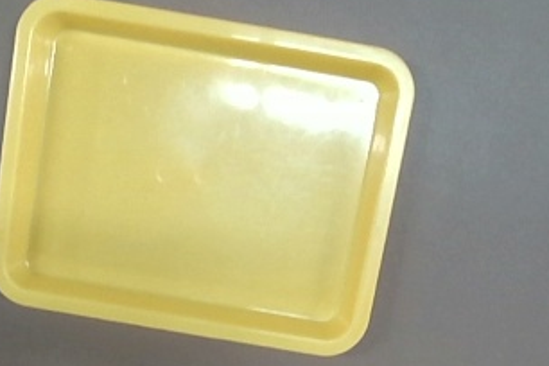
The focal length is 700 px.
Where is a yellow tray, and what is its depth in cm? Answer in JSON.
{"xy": [201, 165], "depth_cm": 60.9}
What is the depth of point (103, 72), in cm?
60.0
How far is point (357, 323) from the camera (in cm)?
60.1
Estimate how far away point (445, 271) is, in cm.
61.6
